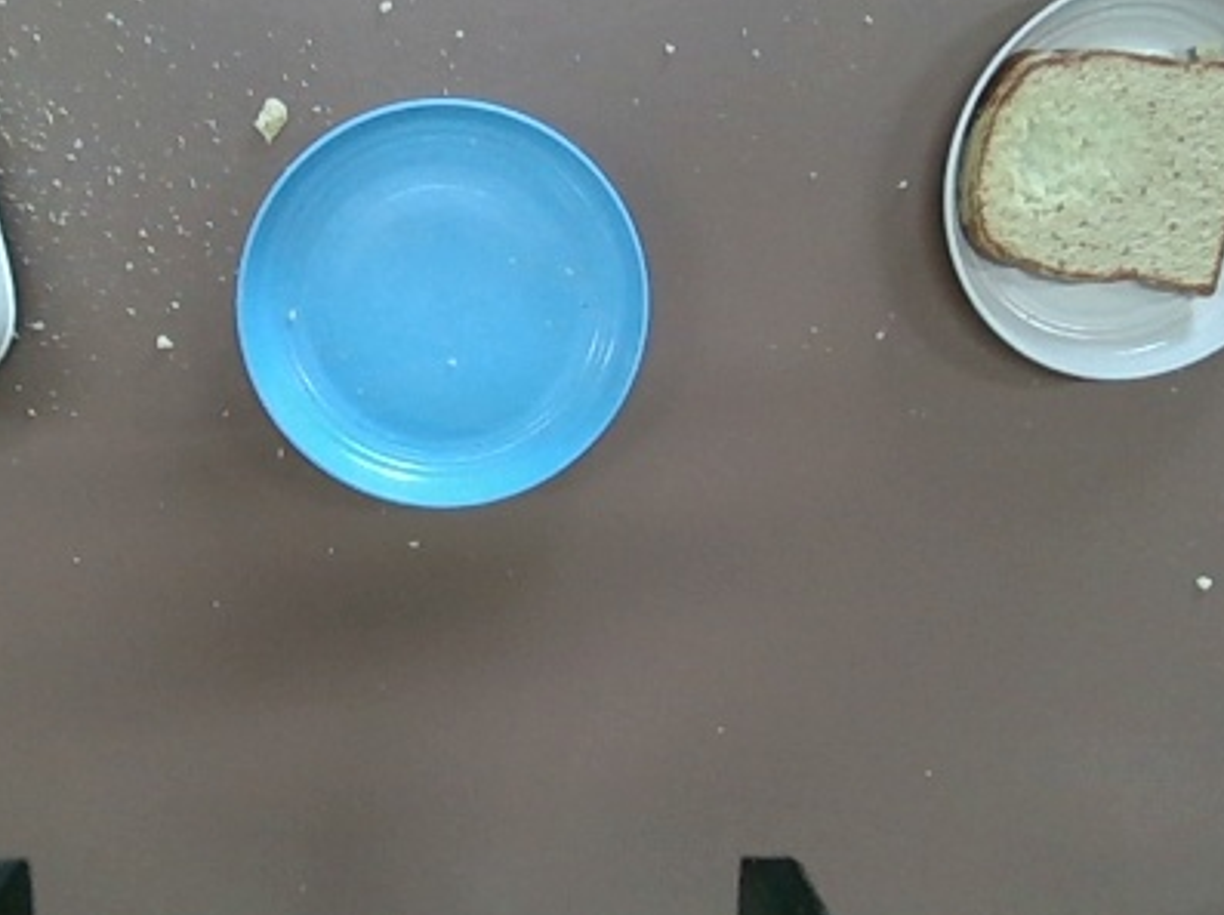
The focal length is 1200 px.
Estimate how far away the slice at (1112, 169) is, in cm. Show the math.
Real span ~ 10.8 cm
Edge pixels: (1099, 279), (1127, 53)
Span in the image = sqrt((1127 - 1099)**2 + (279 - 53)**2) = 228 px
Distance from the camera = focal length * real span / span in the image = 1200 * 10.8 / 228 = 56.8 cm
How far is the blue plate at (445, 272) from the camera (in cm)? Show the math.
Real span ~ 19.6 cm
Edge pixels: (379, 496), (507, 110)
Span in the image = sqrt((507 - 379)**2 + (496 - 110)**2) = 407 px
Distance from the camera = focal length * real span / span in the image = 1200 * 19.6 / 407 = 57.8 cm
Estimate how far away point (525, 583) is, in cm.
63.6
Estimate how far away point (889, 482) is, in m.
0.633
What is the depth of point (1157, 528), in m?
0.649
